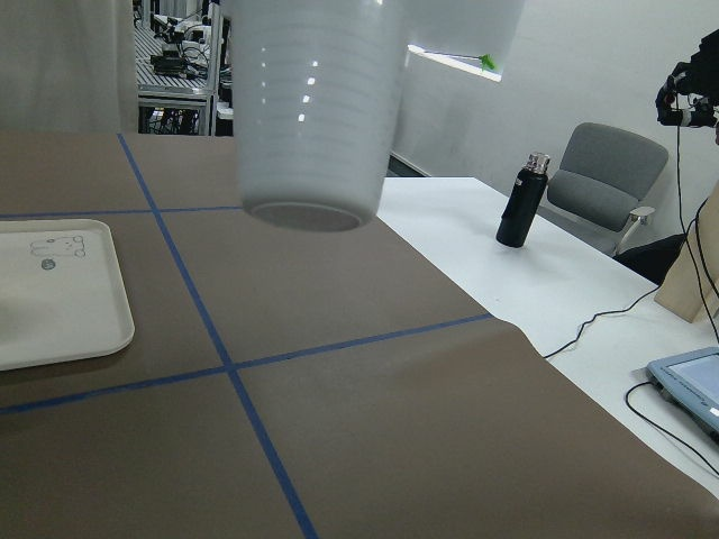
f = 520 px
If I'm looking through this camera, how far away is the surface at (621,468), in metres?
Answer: ~0.550 m
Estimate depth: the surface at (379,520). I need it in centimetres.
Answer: ~44.4 cm
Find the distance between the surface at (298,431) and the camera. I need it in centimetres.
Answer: ~51.1 cm
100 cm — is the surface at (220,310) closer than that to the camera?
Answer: yes
